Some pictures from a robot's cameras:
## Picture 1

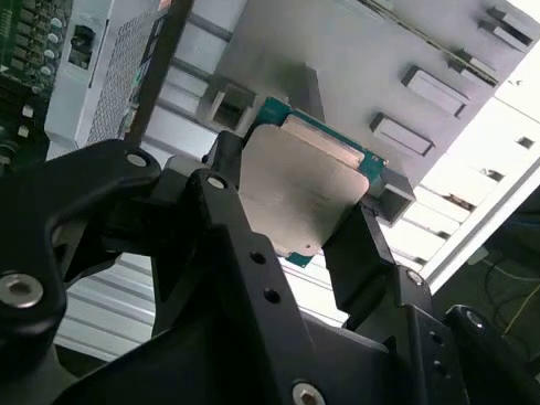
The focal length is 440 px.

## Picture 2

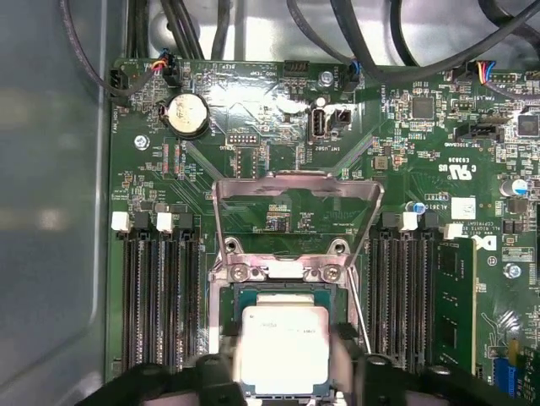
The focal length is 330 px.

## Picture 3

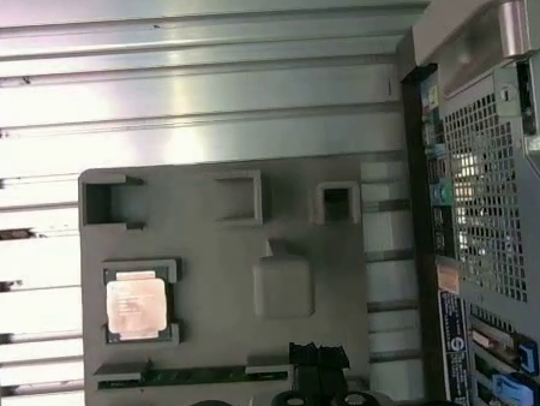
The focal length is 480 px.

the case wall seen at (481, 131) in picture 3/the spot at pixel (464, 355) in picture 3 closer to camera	The case wall seen at (481, 131) in picture 3.
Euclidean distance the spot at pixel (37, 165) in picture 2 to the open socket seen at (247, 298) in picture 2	11 cm.
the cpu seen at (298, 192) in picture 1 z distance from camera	14 cm.
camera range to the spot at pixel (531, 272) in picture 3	23 cm.
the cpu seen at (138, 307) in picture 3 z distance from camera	35 cm.
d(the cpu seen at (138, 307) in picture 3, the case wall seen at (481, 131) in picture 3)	26 cm.
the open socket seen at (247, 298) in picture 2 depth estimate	17 cm.
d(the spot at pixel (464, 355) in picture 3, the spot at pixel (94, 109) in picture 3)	34 cm.
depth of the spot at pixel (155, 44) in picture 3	38 cm.
